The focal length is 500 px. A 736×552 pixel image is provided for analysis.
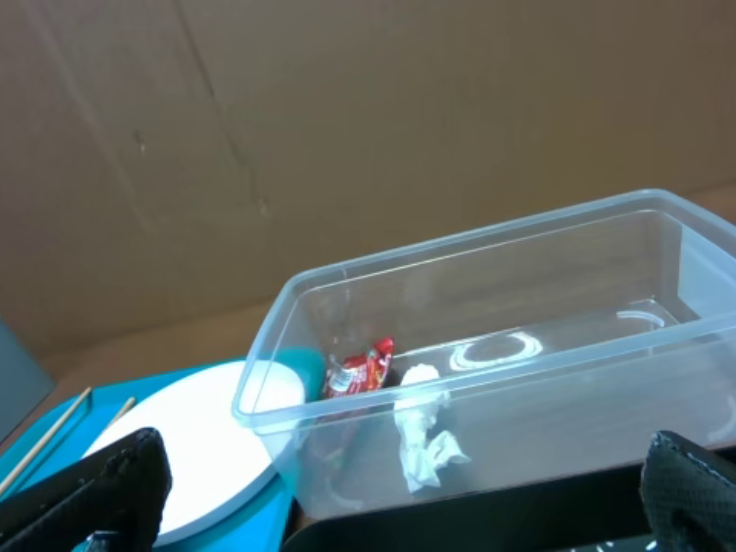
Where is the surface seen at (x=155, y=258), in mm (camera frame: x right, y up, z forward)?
(-265, 22, 643)

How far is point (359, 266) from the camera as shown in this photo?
432 millimetres

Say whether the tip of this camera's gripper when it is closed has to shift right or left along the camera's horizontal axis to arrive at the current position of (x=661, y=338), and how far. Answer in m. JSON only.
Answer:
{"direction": "right", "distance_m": 0.139}

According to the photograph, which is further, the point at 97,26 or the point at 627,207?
the point at 97,26

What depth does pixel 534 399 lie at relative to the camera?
0.853ft

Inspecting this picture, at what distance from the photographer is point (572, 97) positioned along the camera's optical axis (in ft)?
1.787

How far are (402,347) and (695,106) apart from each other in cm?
44.3

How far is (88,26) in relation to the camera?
528 mm

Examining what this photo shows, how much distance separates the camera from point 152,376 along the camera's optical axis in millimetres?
566

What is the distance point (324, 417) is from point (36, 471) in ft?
1.105

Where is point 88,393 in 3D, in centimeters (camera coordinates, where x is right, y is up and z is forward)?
(-28.4, -12.0, 52.7)

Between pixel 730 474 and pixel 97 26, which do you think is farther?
pixel 97 26

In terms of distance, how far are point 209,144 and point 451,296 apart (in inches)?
13.20

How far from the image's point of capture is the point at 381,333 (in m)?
0.456

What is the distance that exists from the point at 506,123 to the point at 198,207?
0.377 m

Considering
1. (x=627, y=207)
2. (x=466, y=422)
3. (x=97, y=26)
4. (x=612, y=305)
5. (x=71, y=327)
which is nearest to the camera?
(x=466, y=422)

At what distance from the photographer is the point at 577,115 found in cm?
55.3

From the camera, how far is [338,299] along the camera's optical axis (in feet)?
1.444

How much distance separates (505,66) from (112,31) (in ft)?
1.361

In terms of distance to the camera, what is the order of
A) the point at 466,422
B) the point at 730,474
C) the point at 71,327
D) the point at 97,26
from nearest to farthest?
the point at 730,474 < the point at 466,422 < the point at 97,26 < the point at 71,327

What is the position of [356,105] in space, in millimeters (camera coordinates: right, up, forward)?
(-12, 190, 555)

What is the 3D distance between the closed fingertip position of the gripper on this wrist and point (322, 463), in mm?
215

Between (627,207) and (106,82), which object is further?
(106,82)

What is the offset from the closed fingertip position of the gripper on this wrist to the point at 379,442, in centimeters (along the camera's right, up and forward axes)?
(0.0, -6.0, 18.7)

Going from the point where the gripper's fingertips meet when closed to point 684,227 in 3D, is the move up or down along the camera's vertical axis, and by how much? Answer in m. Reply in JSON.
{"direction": "up", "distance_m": 0.070}

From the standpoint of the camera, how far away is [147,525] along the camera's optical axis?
0.092m

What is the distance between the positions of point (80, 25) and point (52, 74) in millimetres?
63
